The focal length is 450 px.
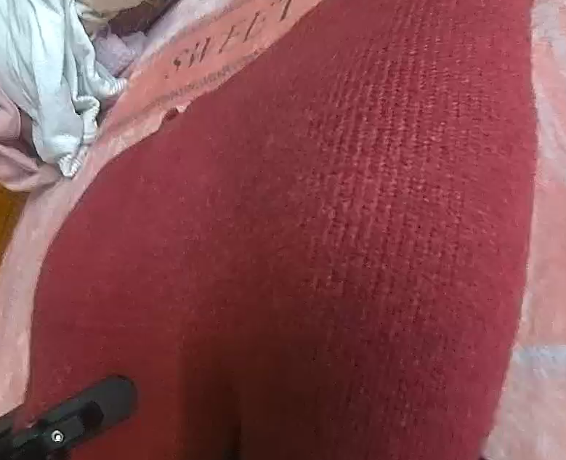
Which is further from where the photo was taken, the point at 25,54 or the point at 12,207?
the point at 12,207

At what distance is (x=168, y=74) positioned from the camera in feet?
1.445

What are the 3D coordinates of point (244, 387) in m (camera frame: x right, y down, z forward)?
(-0.009, 0.035, 0.096)

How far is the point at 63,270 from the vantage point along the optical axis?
0.662 ft

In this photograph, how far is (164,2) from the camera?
595 millimetres

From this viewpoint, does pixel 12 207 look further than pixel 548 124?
Yes

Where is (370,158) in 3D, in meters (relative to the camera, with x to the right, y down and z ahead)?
(0.017, -0.015, 0.087)

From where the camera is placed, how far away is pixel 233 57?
33.9cm

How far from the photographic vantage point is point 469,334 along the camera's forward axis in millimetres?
74

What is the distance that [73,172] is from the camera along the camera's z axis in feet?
1.916

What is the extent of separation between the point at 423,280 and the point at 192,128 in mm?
133

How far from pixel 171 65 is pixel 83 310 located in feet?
1.114

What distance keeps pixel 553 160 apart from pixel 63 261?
0.216 m

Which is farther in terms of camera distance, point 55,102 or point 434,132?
point 55,102

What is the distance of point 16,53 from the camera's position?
0.525m

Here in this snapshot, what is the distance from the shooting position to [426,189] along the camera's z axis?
8.1 centimetres

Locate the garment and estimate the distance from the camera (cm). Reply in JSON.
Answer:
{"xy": [351, 172], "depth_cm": 8.8}
